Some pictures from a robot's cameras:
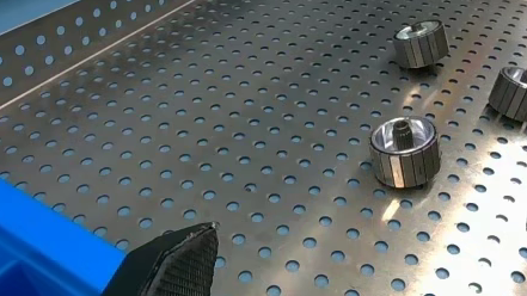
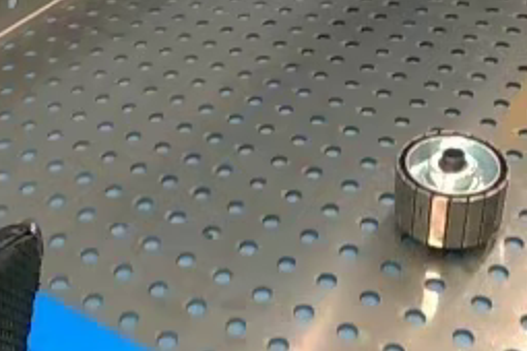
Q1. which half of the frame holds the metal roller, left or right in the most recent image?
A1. right

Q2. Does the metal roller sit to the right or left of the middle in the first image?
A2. right

